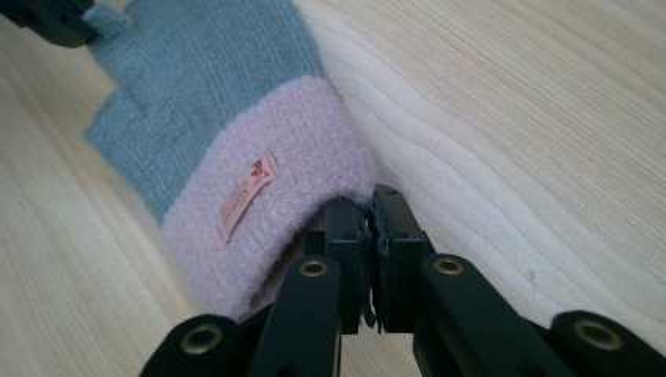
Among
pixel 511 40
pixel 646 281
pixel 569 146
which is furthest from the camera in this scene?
pixel 511 40

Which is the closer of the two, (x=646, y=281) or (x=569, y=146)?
(x=646, y=281)

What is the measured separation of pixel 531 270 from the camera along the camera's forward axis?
155mm

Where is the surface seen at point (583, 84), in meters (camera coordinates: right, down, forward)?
(0.136, -0.057, 0.182)

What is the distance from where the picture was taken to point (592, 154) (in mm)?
171

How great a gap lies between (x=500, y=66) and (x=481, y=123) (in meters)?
0.038

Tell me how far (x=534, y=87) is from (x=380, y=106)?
84 mm

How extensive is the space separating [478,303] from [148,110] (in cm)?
13.8

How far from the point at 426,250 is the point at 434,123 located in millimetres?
118

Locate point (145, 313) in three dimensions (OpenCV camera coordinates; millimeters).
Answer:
(-88, 59, 160)

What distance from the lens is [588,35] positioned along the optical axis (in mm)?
191

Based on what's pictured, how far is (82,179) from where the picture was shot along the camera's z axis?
184 millimetres

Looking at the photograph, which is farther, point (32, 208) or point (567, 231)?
point (32, 208)

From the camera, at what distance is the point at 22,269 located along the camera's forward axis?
17.1 cm

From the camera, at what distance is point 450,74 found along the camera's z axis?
0.189 m

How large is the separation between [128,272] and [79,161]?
0.073m

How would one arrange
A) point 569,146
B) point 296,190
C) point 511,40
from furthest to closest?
point 511,40
point 569,146
point 296,190

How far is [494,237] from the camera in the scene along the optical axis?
16.1cm

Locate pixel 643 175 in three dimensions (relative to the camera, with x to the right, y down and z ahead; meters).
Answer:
(0.153, -0.007, 0.166)

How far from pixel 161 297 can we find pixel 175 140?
3.08 inches

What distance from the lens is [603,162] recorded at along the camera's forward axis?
0.169 meters

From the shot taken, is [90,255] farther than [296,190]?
Yes

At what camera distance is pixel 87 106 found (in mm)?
199
